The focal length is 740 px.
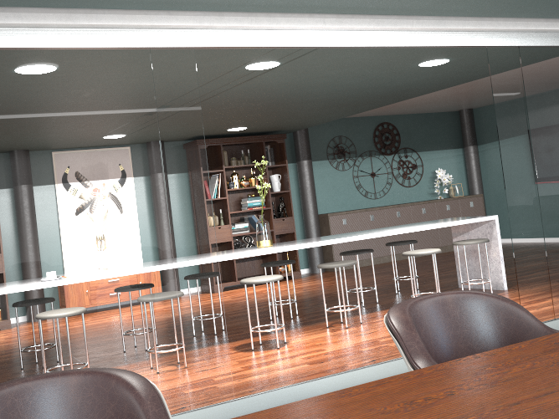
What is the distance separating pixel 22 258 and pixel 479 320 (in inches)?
84.6

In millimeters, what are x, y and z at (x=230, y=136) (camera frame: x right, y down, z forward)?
(-673, -1000, 10140)

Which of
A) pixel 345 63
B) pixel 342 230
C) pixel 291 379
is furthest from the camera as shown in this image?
pixel 342 230

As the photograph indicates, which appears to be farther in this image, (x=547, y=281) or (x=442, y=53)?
(x=442, y=53)

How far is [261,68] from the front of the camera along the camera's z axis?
5.27 metres

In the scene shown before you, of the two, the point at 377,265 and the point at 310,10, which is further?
the point at 377,265

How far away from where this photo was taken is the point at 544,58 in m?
4.96

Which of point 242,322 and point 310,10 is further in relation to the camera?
point 242,322

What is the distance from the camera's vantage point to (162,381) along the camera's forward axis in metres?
3.57

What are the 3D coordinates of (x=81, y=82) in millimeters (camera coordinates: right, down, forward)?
(-931, -598, 3446)

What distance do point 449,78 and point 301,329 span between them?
2.80 m

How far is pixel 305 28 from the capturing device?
4.01 meters

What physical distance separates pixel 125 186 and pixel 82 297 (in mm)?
555

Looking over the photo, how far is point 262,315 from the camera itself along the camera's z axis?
712 centimetres

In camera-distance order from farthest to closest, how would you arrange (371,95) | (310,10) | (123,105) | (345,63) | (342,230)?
(342,230) → (371,95) → (345,63) → (310,10) → (123,105)

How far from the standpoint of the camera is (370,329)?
5.78 metres

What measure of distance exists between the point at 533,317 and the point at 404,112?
32.5 feet

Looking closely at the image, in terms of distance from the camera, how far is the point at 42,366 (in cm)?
330

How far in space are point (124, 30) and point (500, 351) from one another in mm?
2655

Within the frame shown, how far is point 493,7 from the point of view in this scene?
14.2ft

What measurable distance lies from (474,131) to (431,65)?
6417 mm

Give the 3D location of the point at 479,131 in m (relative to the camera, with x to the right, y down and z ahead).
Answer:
(3.27, -1.28, 12.22)

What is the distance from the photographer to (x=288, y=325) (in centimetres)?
637
